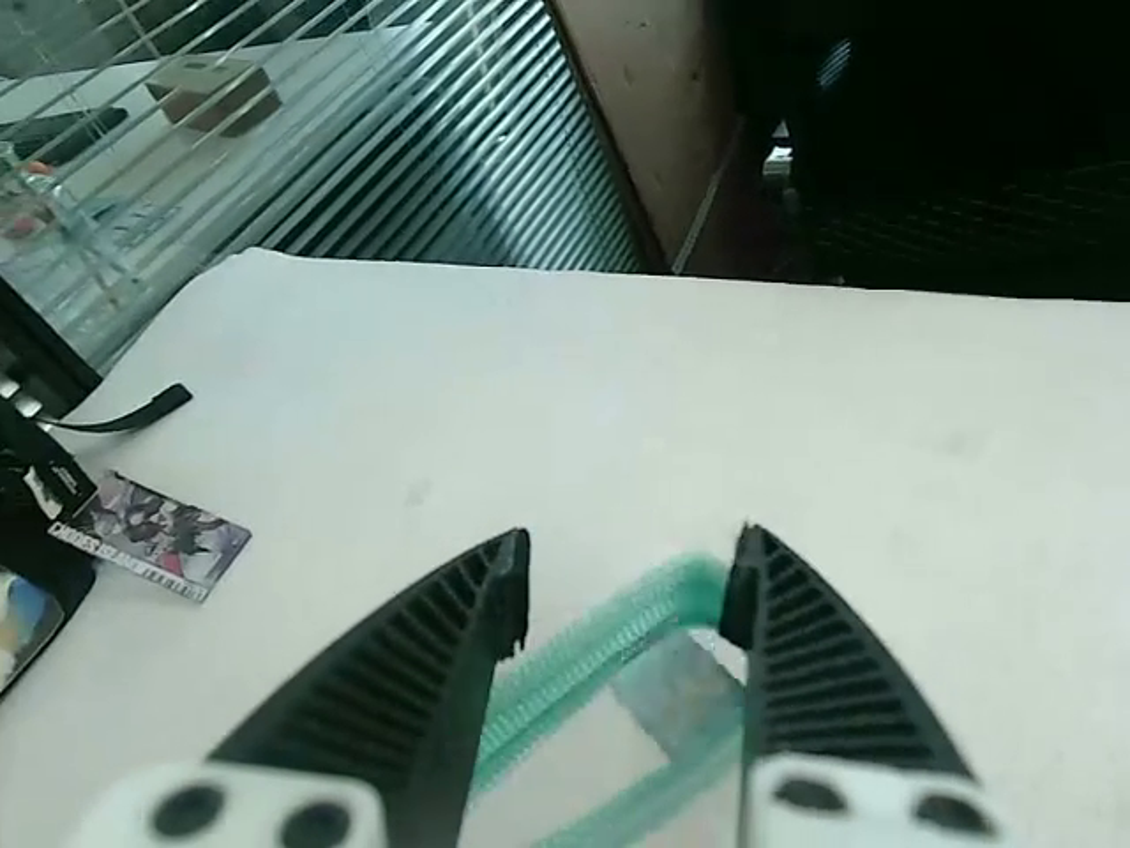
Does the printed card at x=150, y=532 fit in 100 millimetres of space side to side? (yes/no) yes
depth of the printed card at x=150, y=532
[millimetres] It's 475 millimetres away.
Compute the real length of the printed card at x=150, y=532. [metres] around 0.098 metres
